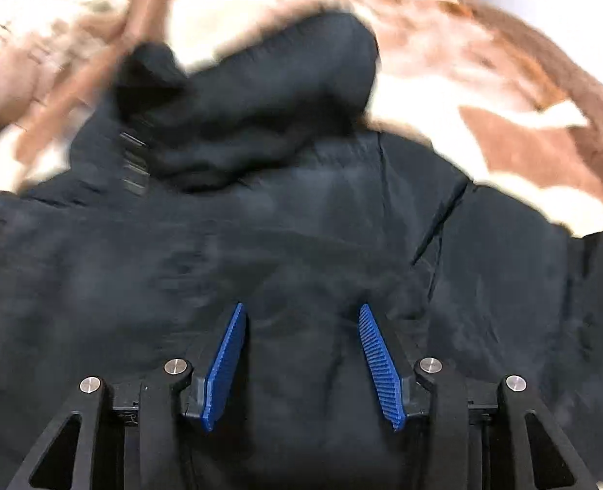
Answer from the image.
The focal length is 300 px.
Q: Relative to the camera, is the blanket at pixel (521, 92) nearer than the point at (315, 75)? Reply YES or NO.
A: NO
Q: Which has the larger depth value, the point at (100, 44) or the point at (172, 140)?
A: the point at (100, 44)
Q: How far does the jacket at pixel (253, 224) lie from the point of view of this shot? (in cm)
A: about 15.8 cm
Q: Please tell me the depth of the point at (196, 35) as seen from the camera. (in cm)
A: about 35.7 cm
Q: Checking: how far is the point at (267, 229) from my camera right now? (in cm)
A: about 15.5 cm
Q: how far away is the point at (267, 229) from the jacket at pixel (253, 224)
(in cm)
A: about 0.9 cm
Q: More than 6 cm between the camera and the point at (251, 336)? Reply YES or NO.
A: YES
Q: Give me the direct distance from the point at (251, 336) to the blanket at pixel (521, 92). (in cm)
A: about 42.3 cm
